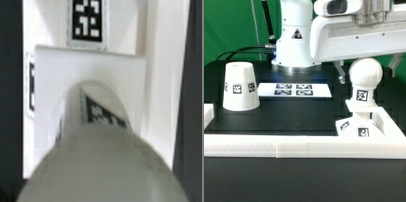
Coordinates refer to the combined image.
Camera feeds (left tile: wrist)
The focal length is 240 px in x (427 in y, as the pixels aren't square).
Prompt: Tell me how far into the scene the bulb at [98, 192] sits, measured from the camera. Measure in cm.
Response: 5.9cm

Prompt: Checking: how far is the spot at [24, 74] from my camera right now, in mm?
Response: 173mm

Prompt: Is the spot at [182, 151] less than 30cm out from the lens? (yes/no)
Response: yes

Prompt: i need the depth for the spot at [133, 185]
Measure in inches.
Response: 2.3in

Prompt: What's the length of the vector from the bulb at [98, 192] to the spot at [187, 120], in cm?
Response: 16.1cm

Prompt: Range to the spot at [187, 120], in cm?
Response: 20.2cm

